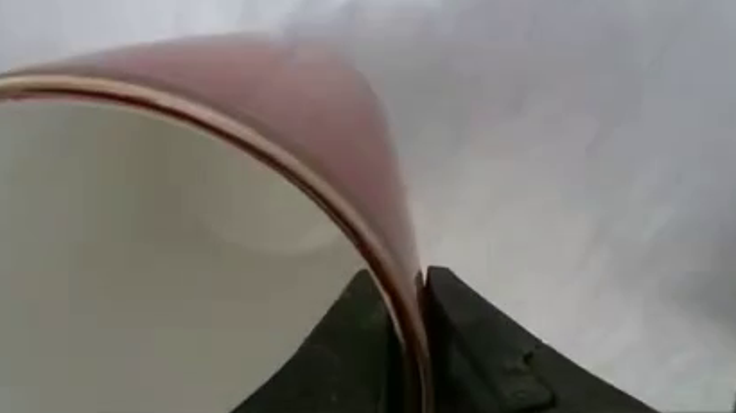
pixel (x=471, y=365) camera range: 7.3 cm.
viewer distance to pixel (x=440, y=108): 21.1 cm.
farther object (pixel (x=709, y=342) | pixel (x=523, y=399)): Pixel (x=709, y=342).
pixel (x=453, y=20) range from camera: 19.9 cm.
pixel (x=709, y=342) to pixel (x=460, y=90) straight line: 13.8 cm.
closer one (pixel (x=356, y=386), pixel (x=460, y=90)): Pixel (x=356, y=386).
